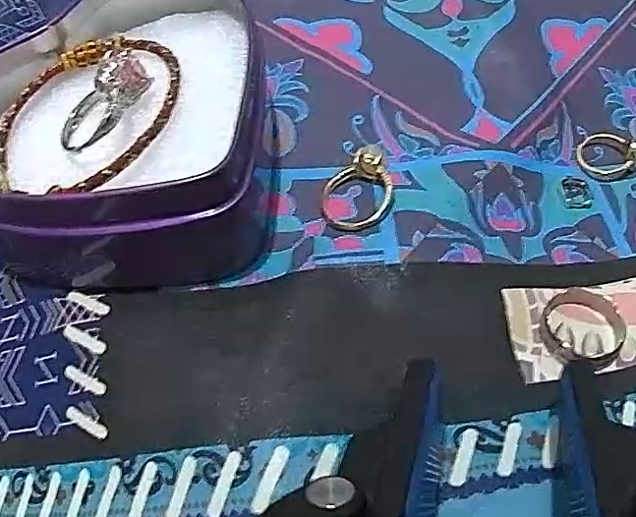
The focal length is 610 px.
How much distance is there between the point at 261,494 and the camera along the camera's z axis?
11.6 centimetres

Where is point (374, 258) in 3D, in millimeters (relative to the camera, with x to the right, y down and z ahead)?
(14, 0, 149)

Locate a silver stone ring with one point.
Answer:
(95, 117)

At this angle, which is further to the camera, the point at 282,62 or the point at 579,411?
the point at 282,62

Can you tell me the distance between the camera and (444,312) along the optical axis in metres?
0.140

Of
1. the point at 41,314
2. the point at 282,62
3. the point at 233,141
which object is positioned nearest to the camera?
the point at 233,141

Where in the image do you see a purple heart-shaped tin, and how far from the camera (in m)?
[110,196], 0.124 m

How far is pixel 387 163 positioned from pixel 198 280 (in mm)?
61

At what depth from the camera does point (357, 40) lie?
19.5 cm

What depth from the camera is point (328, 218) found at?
0.157 meters

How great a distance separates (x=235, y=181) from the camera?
0.131m

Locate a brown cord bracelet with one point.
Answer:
(149, 68)

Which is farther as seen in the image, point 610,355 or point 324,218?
point 324,218

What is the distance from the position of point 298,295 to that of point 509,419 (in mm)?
56

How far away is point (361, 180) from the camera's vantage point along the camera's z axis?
0.164 meters

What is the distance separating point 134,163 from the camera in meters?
0.141

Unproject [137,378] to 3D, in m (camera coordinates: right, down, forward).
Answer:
(-0.044, 0.027, 0.136)

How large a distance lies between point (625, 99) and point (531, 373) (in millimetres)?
120

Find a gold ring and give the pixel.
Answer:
(358, 191)

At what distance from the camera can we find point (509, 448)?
0.118 metres

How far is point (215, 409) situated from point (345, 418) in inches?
1.13
